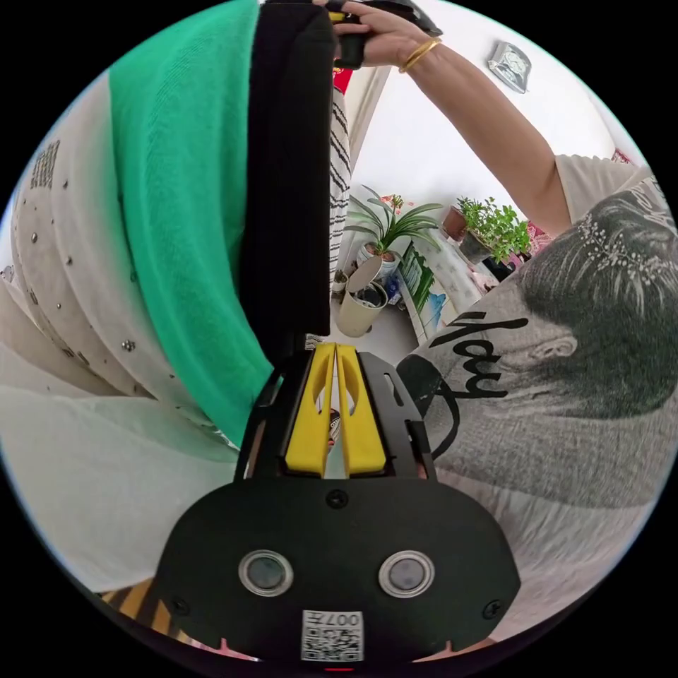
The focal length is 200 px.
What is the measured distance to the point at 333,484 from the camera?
50mm
